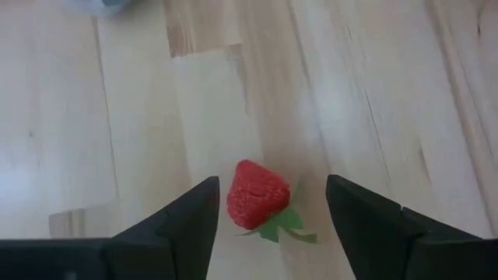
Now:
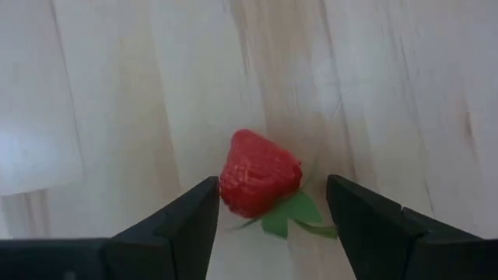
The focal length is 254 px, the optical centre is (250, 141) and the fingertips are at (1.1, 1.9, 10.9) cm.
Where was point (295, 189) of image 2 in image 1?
[284, 205]
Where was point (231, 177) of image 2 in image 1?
[236, 196]
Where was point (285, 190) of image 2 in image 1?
[277, 205]
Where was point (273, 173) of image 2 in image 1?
[268, 193]
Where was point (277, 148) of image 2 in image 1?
[271, 173]
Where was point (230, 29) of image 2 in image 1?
[235, 82]
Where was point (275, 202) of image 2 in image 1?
[269, 215]
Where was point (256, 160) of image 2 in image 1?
[255, 183]
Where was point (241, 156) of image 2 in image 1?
[243, 180]
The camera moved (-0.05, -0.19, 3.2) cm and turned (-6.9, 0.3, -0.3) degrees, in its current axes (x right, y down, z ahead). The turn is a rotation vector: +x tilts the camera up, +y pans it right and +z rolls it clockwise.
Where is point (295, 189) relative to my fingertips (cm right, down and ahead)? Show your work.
Match in image 1: (284, 205)
Lens distortion: small, but the shift is too small to rely on once the turn is undone
Estimated depth: about 10.2 cm
Right of the camera = (x - centre x) * depth / focal length = (295 - 250) * 10.2 / 254 = 1.8 cm
Down from the camera = (y - centre y) * depth / focal length = (189 - 141) * 10.2 / 254 = 1.9 cm
From the fingertips = (right, down, depth) - fingertips = (1.8, 1.9, 10.2) - (1.1, 1.9, 10.9) = (0.7, 0.0, -0.7) cm
Would closing now pinch that exact spot? yes
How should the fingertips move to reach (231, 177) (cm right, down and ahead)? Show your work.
Match in image 1: (236, 196)
Lens distortion: small
Without the rotation = (236, 196) rotated by (6.9, -0.3, 0.3) degrees = (235, 165)
Disparity in y = 165 - 177 = -12 px
Pixels from centre = 165 - 141 = 24 px
Depth = (focal length * move down - pixels from centre * move ahead) / disparity = (254 * (-0.19) - 24 * 3.2) / (-12) = (-48.26 - 76.8) / (-12) = -125.06 / (-12) = 10.4 cm
Right of the camera = (x - centre x) * depth / focal length = (231 - 250) * 10.4 / 254 = -0.8 cm
Down from the camera = (y - centre y) * depth / focal length = (177 - 141) * 10.4 / 254 = 1.5 cm
From the fingertips = (right, down, depth) - fingertips = (-0.8, 1.5, 10.4) - (1.1, 1.9, 10.9) = (-1.9, -0.4, -0.5) cm
Would closing now pinch that exact spot? yes
